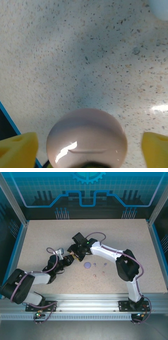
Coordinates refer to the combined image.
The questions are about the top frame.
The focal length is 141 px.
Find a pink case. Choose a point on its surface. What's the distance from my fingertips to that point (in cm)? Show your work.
Where the fingertips would meet: pixel (89, 139), depth ≈ 9.3 cm
Pink case: pixel (87, 139), depth ≈ 8.0 cm
Ahead = object depth - fingertip depth = 8.0 - 9.3 = -1.3 cm
Right of the fingertips ≈ -0.2 cm
Down from the fingertips ≈ -0.5 cm
Straight-line distance = √(ahead² + right² + down²) = √((-1.3)² + (-0.2)² + (-0.5)²) = 1.4 cm
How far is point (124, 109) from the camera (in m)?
0.183
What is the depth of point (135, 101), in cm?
16.9
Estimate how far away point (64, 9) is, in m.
0.168
